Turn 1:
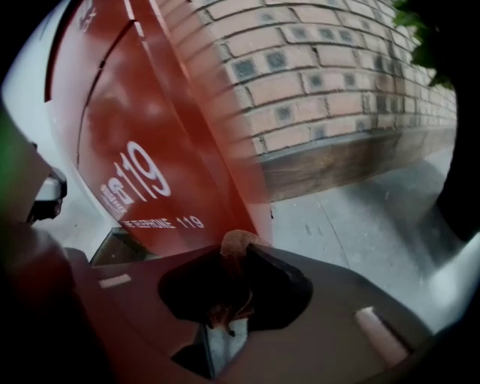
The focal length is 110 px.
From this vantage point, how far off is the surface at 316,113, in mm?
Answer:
204
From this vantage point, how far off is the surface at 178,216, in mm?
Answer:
110
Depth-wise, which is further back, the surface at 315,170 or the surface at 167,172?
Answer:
surface at 315,170
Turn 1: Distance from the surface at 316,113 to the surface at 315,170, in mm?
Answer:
141
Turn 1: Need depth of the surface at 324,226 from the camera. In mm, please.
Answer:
223
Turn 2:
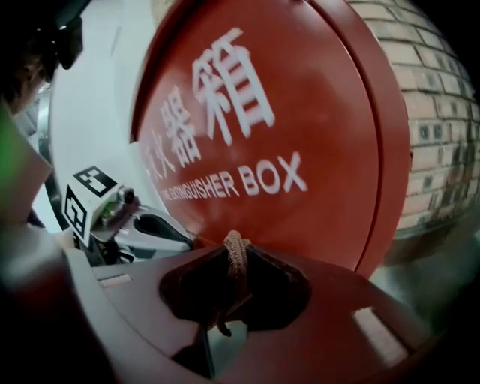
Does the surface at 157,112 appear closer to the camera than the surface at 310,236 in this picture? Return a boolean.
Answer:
False
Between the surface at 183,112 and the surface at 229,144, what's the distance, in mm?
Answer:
52
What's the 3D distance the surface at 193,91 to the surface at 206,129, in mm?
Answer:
31
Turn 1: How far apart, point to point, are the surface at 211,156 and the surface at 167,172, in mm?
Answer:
38
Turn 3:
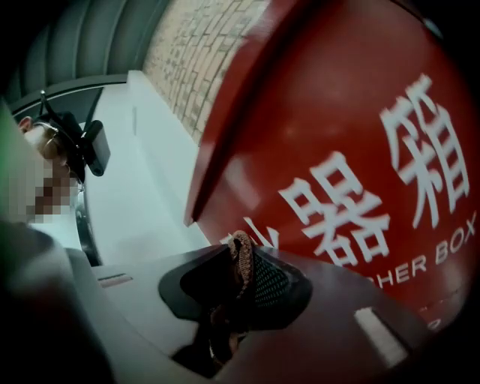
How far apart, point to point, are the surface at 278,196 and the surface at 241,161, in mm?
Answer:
34
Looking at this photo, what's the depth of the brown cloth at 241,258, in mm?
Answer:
99
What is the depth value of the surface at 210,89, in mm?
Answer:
316
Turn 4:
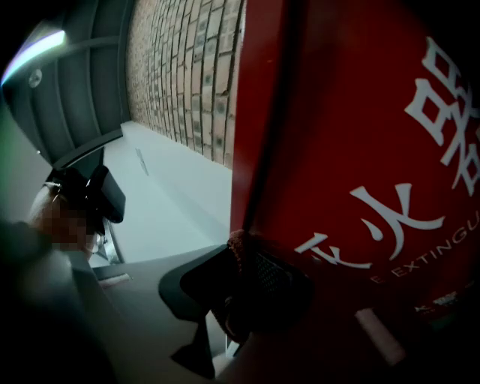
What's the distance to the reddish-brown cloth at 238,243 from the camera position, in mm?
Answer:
102
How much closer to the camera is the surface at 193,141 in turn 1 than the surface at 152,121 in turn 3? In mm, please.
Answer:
389
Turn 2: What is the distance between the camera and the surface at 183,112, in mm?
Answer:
77
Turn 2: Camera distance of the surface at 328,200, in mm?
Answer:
51
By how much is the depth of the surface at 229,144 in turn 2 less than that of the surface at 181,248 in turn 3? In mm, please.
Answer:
299
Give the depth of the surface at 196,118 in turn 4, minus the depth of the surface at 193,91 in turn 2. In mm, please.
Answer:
312
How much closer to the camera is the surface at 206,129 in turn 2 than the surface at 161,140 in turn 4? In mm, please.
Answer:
516
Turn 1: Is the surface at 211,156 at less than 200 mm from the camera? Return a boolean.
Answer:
True
